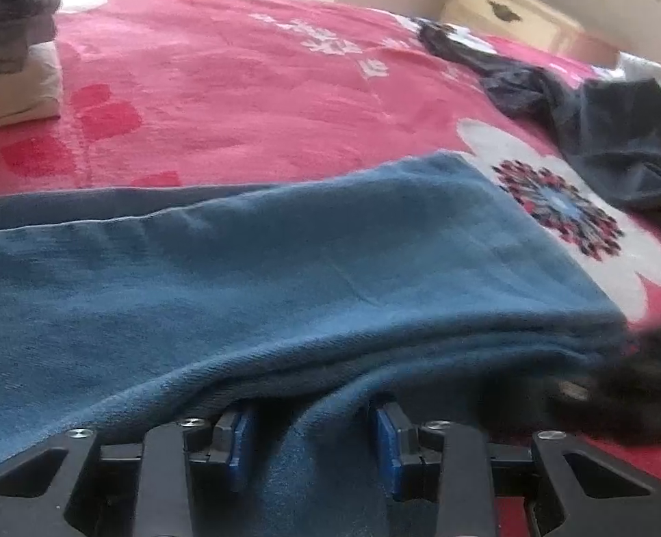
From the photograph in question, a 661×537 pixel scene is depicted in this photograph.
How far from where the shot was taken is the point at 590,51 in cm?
133.7

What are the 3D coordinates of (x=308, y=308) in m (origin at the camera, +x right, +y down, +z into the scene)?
(-0.009, 0.017, 0.212)

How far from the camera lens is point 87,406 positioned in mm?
143

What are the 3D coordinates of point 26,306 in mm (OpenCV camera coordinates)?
(-109, 13, 161)

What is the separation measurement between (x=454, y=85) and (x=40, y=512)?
575 millimetres

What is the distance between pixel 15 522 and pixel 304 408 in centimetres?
9.9

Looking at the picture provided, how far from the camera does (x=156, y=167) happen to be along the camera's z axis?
292mm

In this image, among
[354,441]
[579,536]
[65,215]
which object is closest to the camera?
[579,536]

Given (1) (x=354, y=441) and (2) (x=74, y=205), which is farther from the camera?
(2) (x=74, y=205)

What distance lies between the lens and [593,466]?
0.083m

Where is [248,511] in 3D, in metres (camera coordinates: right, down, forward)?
(-0.023, 0.068, 0.131)

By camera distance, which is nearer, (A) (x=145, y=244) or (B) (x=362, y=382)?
(B) (x=362, y=382)

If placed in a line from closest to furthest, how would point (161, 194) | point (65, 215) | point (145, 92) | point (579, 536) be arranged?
1. point (579, 536)
2. point (65, 215)
3. point (161, 194)
4. point (145, 92)

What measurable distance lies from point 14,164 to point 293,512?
25.1cm

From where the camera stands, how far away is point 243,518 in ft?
0.425

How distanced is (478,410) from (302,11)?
22.54 inches

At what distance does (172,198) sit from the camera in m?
0.235

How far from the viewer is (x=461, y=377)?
0.555 feet

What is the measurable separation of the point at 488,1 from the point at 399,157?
145.0 centimetres

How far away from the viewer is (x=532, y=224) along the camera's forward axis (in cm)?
29.3

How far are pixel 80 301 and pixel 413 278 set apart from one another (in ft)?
0.491

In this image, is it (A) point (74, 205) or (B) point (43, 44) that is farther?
(B) point (43, 44)

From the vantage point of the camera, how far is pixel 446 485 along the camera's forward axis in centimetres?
7.9
